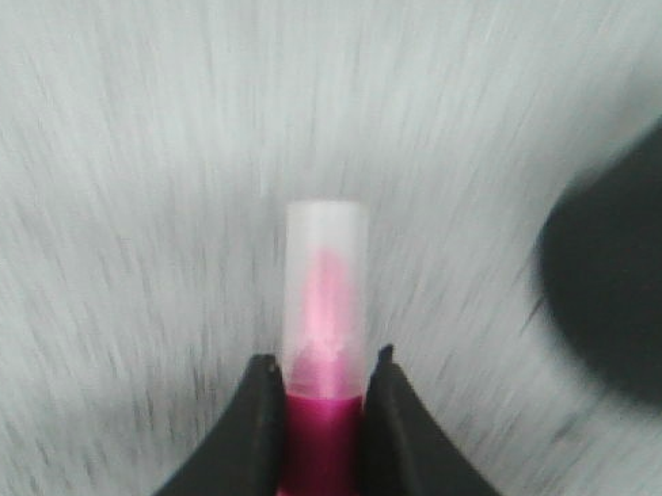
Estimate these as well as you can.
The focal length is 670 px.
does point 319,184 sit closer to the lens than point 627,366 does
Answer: no
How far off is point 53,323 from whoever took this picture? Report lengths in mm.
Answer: 213 mm
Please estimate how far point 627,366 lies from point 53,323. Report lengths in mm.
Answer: 175 mm
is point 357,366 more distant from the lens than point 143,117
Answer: no
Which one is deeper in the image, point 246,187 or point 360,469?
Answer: point 246,187
